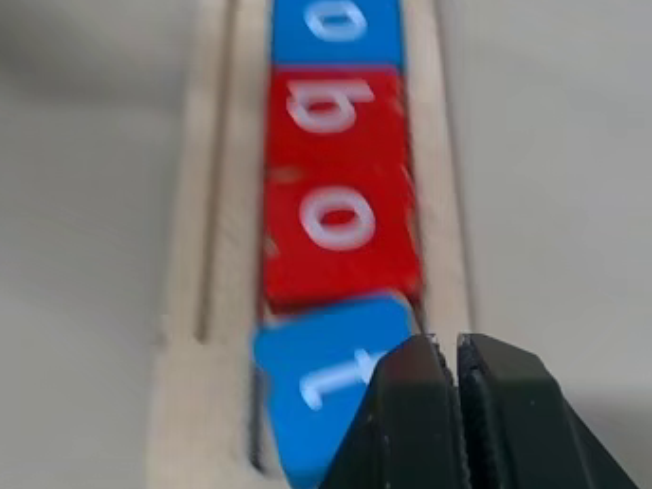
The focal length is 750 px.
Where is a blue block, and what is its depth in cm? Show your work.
Pixel: (328, 23)
Edges: (273, 24), (400, 24)
Apparent span = 400 − 273 = 127 px
Physical span ≈ 3.1 cm
Depth = focal length × physical span ÷ apparent span = 750 × 3.1 ÷ 127 = 18.3 cm
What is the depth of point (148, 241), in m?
0.166
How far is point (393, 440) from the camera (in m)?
0.070
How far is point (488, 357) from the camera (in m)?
0.085
